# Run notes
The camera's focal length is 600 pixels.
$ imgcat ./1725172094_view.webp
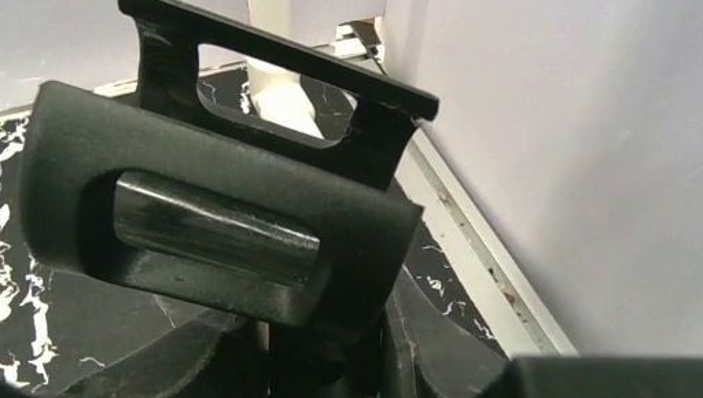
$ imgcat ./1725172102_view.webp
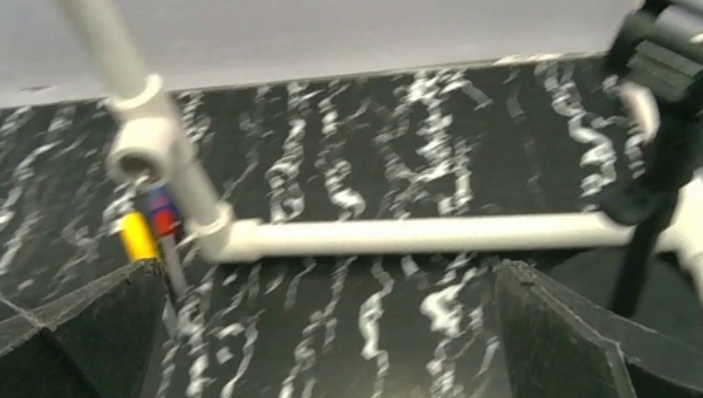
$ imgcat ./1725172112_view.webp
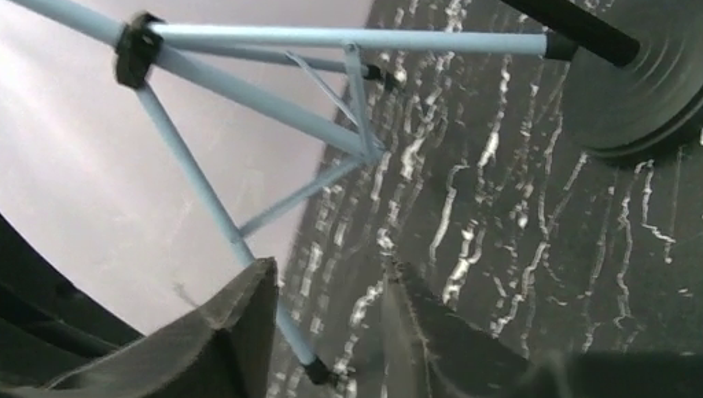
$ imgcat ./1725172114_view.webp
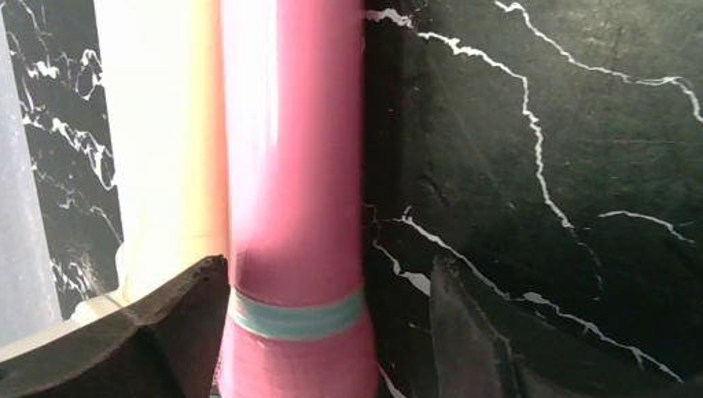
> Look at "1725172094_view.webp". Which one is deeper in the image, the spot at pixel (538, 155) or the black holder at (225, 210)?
the spot at pixel (538, 155)
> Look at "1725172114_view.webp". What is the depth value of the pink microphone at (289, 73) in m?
about 0.136 m
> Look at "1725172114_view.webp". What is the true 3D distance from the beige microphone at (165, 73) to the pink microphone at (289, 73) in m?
about 0.044 m
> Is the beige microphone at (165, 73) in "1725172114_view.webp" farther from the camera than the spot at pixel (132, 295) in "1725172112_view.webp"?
no
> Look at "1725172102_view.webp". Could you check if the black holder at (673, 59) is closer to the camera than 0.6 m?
yes
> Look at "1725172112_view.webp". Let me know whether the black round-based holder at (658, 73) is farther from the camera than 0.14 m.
yes
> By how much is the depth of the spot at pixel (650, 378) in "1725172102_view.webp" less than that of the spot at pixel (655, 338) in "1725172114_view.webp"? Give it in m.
0.041 m
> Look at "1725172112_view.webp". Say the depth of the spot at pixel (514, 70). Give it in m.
about 0.461 m
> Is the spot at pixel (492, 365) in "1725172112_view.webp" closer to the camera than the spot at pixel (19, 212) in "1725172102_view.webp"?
yes
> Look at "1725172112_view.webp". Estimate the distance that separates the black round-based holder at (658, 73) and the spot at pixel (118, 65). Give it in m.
about 0.369 m
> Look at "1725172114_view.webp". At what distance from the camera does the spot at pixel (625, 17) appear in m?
about 0.104 m
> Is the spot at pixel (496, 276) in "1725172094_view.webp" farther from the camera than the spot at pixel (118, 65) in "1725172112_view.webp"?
no
